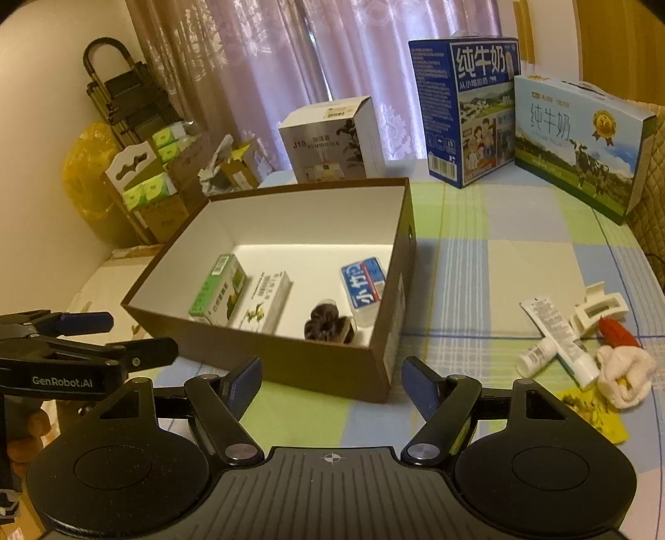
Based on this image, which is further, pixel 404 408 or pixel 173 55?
pixel 173 55

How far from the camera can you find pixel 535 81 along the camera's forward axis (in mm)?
357

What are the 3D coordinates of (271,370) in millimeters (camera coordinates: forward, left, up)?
(307, 65, -87)

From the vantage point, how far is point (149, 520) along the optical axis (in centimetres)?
3.2

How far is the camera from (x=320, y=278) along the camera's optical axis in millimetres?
434

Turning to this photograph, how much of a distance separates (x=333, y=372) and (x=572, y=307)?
0.967 feet

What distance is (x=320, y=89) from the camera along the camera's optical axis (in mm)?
1087

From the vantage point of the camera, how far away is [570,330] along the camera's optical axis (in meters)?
0.271

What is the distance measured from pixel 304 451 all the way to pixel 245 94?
57.15 inches

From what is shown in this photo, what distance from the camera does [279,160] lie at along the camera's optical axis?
1330 millimetres

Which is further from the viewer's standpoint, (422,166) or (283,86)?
(283,86)

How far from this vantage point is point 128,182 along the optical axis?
3.489ft

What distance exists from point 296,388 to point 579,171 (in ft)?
1.822

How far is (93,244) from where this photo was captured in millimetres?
1232

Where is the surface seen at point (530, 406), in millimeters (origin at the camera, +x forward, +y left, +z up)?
(71, -56, -35)

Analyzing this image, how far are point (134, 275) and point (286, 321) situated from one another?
1020 millimetres

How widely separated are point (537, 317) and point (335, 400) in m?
0.246

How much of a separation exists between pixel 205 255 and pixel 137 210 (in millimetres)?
768

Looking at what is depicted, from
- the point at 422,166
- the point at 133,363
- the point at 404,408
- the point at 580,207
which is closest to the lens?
the point at 133,363

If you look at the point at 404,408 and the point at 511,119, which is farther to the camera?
the point at 511,119

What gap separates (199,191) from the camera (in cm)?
105.8

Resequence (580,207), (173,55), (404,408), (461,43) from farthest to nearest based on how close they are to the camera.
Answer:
(173,55) > (580,207) > (461,43) > (404,408)

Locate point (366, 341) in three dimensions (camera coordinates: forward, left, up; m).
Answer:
(0.347, -0.036, -0.063)
